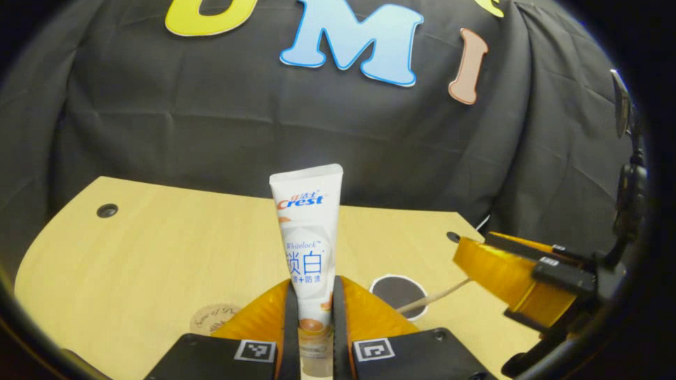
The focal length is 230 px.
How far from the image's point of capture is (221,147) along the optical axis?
61.1 cm

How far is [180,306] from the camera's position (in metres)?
0.224

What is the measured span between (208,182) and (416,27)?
36.71 inches

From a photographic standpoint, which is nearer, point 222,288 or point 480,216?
point 222,288

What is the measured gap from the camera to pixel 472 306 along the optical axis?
0.353 meters

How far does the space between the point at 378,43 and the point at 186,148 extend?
2.367 feet

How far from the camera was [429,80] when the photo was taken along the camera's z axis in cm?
62.5

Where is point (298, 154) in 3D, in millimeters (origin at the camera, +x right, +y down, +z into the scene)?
(-120, -124, 677)

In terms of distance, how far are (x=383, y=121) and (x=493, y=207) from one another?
759 mm

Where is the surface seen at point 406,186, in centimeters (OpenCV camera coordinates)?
(25.9, -1.5, 81.6)

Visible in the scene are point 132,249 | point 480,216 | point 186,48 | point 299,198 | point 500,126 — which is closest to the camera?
point 299,198

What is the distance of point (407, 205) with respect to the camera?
86.6 centimetres

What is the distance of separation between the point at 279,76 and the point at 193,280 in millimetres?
609

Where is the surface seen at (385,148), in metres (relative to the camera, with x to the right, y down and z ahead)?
(0.161, -0.153, 0.724)

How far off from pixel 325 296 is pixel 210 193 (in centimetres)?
56.2

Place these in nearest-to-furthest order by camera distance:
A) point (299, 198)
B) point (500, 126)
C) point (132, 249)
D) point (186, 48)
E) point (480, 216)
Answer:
1. point (299, 198)
2. point (132, 249)
3. point (186, 48)
4. point (500, 126)
5. point (480, 216)

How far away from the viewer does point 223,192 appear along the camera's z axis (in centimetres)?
68.2

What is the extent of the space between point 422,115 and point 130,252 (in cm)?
89.4

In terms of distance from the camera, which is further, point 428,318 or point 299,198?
point 428,318

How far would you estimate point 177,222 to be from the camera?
40.0 cm

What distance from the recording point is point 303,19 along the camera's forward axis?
475 millimetres

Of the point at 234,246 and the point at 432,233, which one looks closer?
the point at 234,246

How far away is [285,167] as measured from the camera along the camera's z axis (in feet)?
2.257
